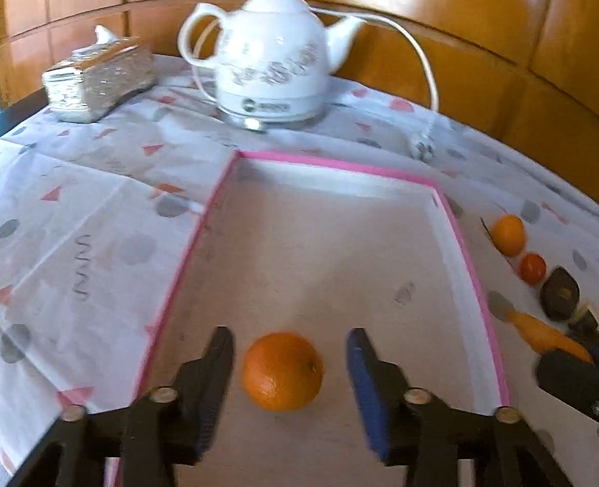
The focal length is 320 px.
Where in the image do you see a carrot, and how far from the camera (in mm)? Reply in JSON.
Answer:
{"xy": [542, 332], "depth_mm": 187}

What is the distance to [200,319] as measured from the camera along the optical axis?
175mm

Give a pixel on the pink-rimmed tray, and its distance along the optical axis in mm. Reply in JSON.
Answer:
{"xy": [393, 258], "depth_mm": 231}

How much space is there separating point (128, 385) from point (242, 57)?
0.334 metres

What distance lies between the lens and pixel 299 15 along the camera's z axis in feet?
0.964

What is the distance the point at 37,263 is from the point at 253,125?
28.3 centimetres

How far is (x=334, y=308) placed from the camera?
0.193 m

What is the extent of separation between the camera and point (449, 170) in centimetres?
35.1

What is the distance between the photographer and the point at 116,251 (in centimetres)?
20.7

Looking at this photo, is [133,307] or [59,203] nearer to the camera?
[133,307]

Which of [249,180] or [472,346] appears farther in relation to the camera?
[249,180]

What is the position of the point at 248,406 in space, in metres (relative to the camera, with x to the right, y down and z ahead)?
(-0.025, 0.083, 0.144)

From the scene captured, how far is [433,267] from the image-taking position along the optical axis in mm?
229

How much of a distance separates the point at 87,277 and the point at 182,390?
158 mm

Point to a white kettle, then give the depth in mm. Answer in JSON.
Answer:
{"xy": [274, 58], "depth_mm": 304}

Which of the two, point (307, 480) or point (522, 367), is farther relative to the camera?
point (522, 367)

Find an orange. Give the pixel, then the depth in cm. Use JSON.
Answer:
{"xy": [282, 371], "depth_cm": 11.5}

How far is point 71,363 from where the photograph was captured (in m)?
0.139

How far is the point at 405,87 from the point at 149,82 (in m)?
0.426

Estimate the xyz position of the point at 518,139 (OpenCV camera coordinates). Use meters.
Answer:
(0.359, -0.172, 0.403)

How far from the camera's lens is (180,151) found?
0.311 meters
